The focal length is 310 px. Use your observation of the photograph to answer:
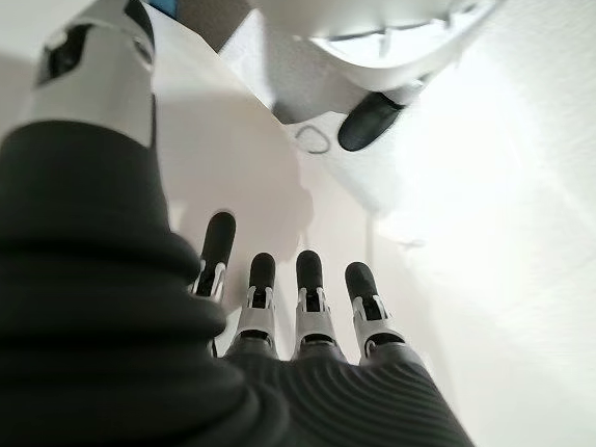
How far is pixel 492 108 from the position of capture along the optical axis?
543 millimetres

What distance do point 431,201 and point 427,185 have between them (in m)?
0.030

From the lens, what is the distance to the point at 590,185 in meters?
0.531

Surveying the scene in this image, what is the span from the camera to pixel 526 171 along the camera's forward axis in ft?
1.802

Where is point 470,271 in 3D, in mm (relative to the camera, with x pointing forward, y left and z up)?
(590, -312, -88)

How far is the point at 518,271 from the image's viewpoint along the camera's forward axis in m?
0.577

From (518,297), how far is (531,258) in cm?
7.4

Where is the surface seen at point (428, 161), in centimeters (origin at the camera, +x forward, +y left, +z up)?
(57.7, -23.3, 11.2)

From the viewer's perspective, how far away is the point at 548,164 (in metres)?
0.542

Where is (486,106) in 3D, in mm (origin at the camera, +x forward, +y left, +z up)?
(545, -315, 197)

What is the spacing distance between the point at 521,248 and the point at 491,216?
0.075 meters

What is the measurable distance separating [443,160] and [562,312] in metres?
0.333

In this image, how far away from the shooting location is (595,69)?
50.5 cm

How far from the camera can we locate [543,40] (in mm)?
513

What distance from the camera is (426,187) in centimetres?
58.3

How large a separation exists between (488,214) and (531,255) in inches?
3.88

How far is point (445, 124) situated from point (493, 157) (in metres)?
0.097

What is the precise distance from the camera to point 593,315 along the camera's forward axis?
560 mm
